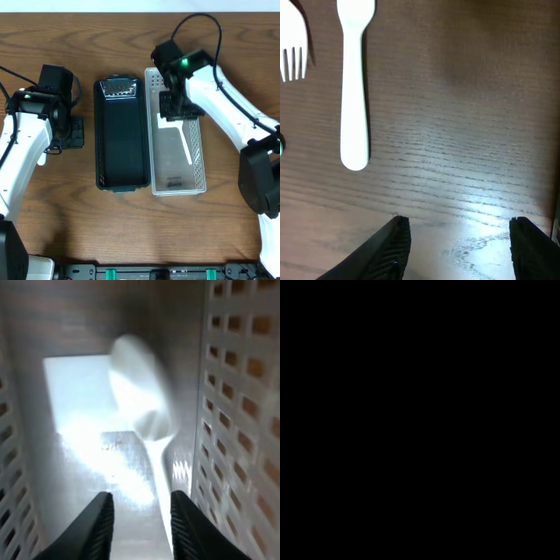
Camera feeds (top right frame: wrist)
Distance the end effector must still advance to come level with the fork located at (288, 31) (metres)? 0.121 m
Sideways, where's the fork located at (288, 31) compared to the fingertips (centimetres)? left: 11.8 cm
